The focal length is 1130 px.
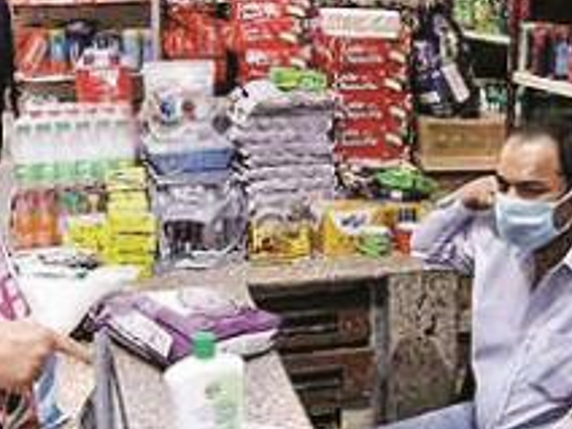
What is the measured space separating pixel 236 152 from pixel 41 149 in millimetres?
673

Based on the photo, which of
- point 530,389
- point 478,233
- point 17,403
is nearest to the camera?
point 17,403

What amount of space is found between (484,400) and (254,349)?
0.69 meters

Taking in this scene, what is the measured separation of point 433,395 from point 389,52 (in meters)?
1.33

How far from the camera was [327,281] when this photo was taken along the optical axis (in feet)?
12.4

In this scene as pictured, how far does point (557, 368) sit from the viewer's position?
9.18 ft

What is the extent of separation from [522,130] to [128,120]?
62.3 inches

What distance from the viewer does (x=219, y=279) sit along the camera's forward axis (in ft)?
12.1

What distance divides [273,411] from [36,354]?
0.69 m

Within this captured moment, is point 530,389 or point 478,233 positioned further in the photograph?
point 478,233

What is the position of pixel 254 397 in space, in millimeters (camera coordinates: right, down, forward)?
(-66, 400, 2438)

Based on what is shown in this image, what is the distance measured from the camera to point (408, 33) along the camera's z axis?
470 centimetres

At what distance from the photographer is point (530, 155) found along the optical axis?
291cm

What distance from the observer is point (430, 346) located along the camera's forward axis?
3891mm

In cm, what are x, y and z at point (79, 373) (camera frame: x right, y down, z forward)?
(-49, 38, 271)

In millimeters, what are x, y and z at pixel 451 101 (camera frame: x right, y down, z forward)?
(711, -479, 4830)

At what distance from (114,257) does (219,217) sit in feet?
1.41

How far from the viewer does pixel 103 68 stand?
4423mm

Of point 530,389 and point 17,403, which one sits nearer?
point 17,403

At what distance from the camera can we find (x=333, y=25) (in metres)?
4.42

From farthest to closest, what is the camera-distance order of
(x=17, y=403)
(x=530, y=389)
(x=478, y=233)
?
(x=478, y=233) > (x=530, y=389) > (x=17, y=403)

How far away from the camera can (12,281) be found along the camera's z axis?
2040 millimetres
